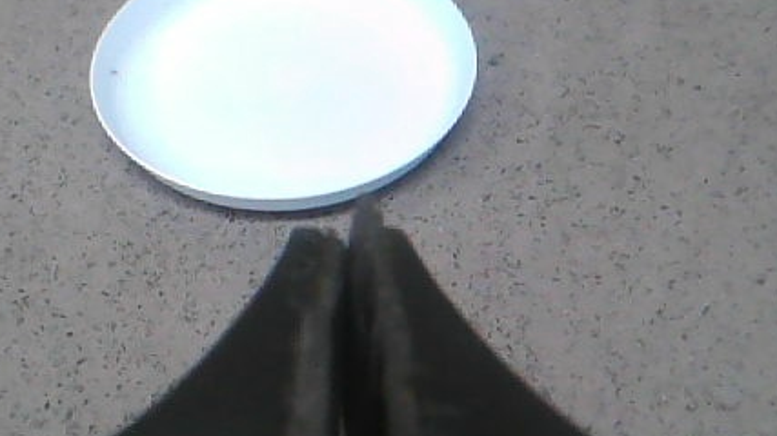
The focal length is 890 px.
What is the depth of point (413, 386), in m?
0.078
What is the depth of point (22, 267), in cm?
36.5
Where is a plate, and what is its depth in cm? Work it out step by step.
Pixel: (273, 75)
Edge pixels: (90, 77), (474, 77)
Size in pixels = 474 - 90 = 384 px
Physical size ~ 18.1 cm
Distance from the camera = focal length * physical size / size in pixels = 890 * 18.1 / 384 = 42.0 cm
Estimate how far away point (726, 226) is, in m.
0.373
